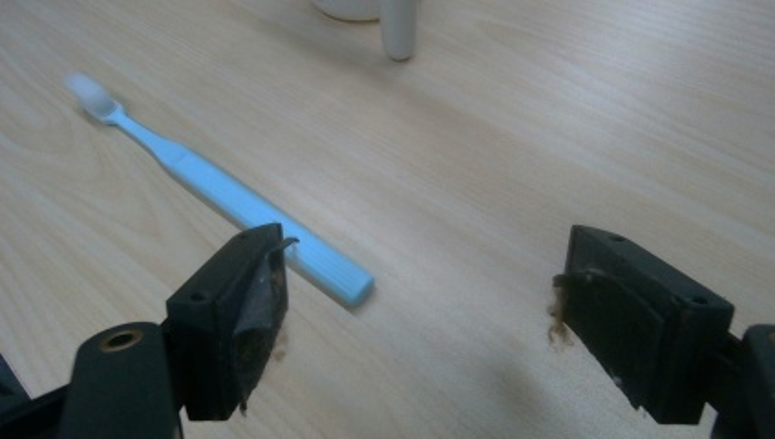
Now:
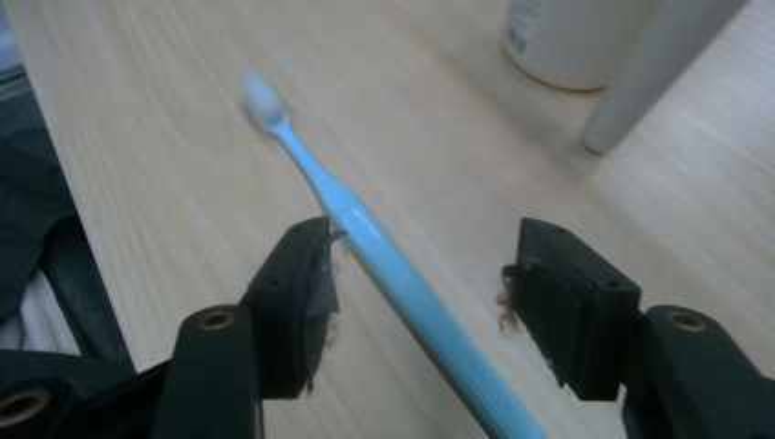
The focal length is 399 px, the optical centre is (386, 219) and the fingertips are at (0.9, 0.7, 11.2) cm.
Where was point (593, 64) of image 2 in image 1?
out of view
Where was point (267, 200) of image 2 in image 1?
[111, 176]
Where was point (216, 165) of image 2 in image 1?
[62, 162]
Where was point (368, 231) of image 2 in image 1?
[203, 170]
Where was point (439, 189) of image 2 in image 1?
[268, 125]
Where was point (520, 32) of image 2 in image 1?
out of view
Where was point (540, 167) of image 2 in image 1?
[354, 84]
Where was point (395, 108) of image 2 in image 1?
[221, 74]
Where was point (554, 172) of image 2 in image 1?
[368, 85]
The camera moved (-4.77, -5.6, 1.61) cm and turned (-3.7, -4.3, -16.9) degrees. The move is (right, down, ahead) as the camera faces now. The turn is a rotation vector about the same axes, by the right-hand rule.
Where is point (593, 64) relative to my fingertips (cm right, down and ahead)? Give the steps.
Same point in image 1: out of view, so can't triangulate
Depth ≈ 18.0 cm
Right of the camera = (x - centre x) * depth / focal length = (593 - 386) * 18.0 / 399 = 9.3 cm
Down from the camera = (y - centre y) * depth / focal length = (64 - 219) * 18.0 / 399 = -7.0 cm
Offset = (right, down, depth) - fingertips = (9.3, -7.0, 18.0) - (0.9, 0.7, 11.2) = (8.4, -7.7, 6.8) cm
Would the fingertips close on that exact spot? no
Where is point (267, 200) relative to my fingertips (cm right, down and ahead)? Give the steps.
Same point in image 1: (111, 176)
Lens distortion: small
With the camera's turn undone = (111, 176) rotated by (3.7, 4.3, 16.9) degrees = (176, 81)
Shift in y = 81 - 200 = -119 px
Pixels from centre = 81 - 219 = -138 px
Depth = (focal length * move down - pixels from centre * move ahead) / shift = (399 * (-5.6) - (-138) * 1.61) / (-119) = (-2234.4 - (-222.18)) / (-119) = -2012.22 / (-119) = 16.9 cm
Right of the camera = (x - centre x) * depth / focal length = (267 - 386) * 16.9 / 399 = -5.0 cm
Down from the camera = (y - centre y) * depth / focal length = (200 - 219) * 16.9 / 399 = -0.8 cm
Offset = (right, down, depth) - fingertips = (-5.0, -0.8, 16.9) - (0.9, 0.7, 11.2) = (-5.9, -1.5, 5.7) cm
Would the fingertips close on that exact spot? no
